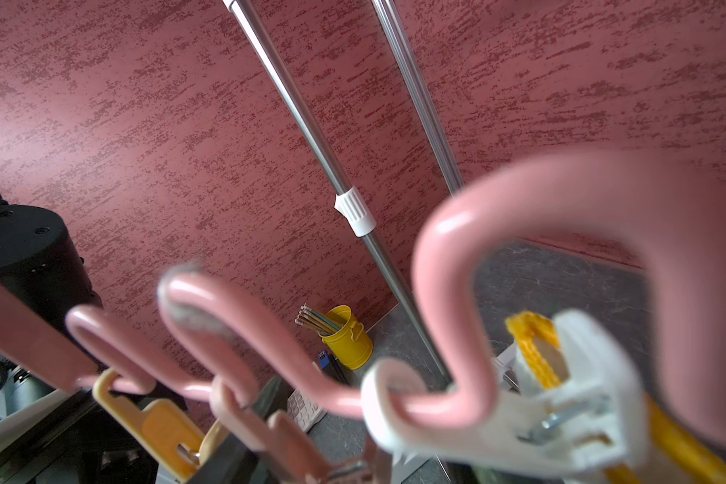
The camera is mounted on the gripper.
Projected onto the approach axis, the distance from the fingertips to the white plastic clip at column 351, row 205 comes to 22.1 cm.
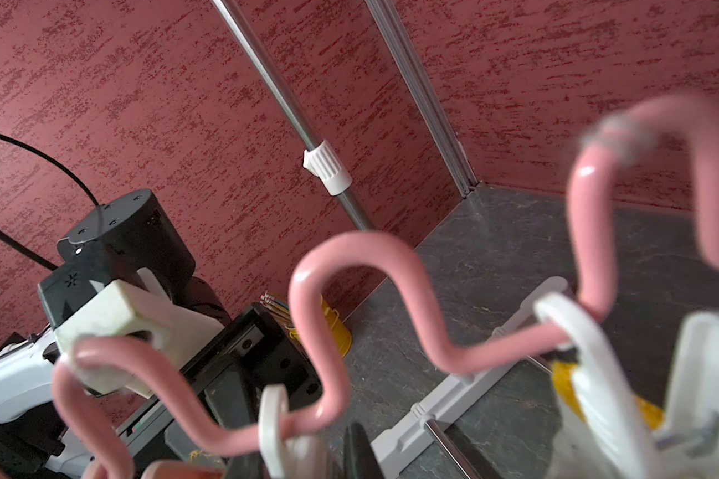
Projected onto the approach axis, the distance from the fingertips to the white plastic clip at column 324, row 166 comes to 30.8 cm.
